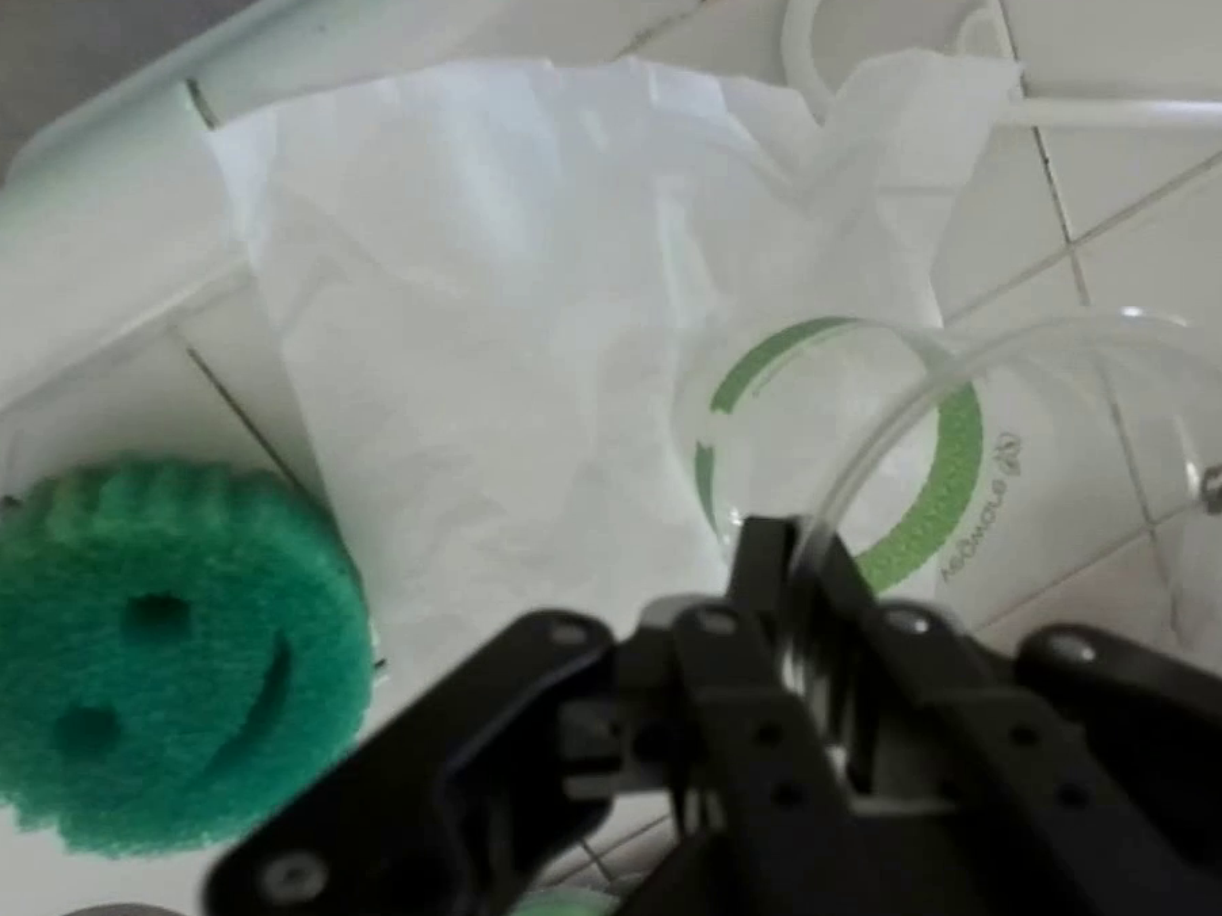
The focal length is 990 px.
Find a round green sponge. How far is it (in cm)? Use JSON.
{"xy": [149, 672], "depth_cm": 23.3}
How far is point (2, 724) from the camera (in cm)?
22.9
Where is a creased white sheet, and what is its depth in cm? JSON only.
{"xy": [491, 294], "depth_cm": 25.5}
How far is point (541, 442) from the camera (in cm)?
26.9
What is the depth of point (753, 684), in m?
0.108
